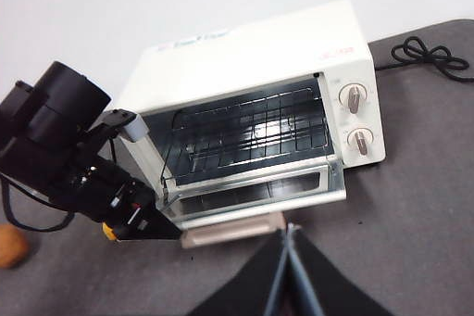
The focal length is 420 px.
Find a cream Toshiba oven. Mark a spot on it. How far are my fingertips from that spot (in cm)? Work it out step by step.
Where the fingertips would meet: pixel (294, 257), depth: about 12.3 cm
Cream Toshiba oven: pixel (258, 111), depth: about 67.7 cm
Forward = object depth - fingertip depth = 67.7 - 12.3 = 55.4 cm
Right of the fingertips: about -5.4 cm
Down from the fingertips: about -10.4 cm
Distance = sqrt(forward^2 + right^2 + down^2) = sqrt(55.4^2 + (-5.4)^2 + (-10.4)^2) = 56.6 cm
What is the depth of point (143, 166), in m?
0.616
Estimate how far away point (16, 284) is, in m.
0.637
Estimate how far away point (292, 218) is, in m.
0.615
